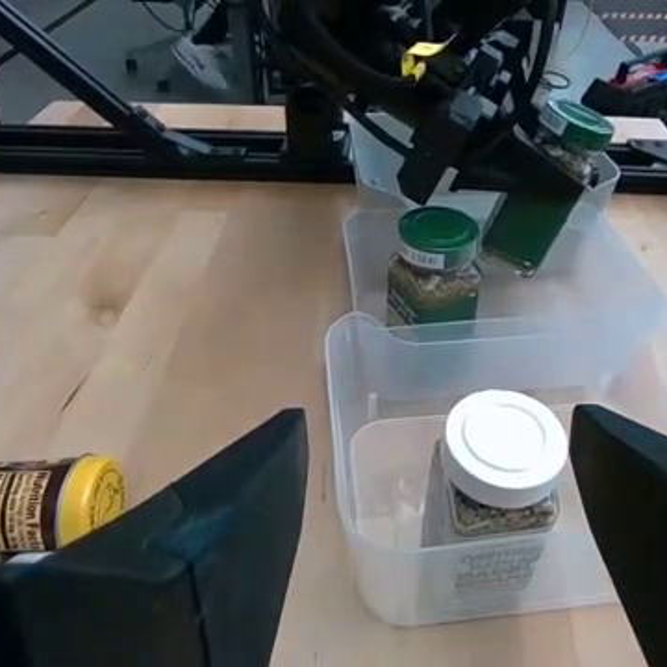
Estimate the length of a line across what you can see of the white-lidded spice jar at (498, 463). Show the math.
True size ≈ 8.5 cm
Opposite edges: (478, 593), (510, 392)
Size in the image = sqrt((510 - 478)^2 + (593 - 392)^2) = 204 px
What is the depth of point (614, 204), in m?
0.58
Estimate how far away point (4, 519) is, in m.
0.27
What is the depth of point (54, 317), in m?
0.44
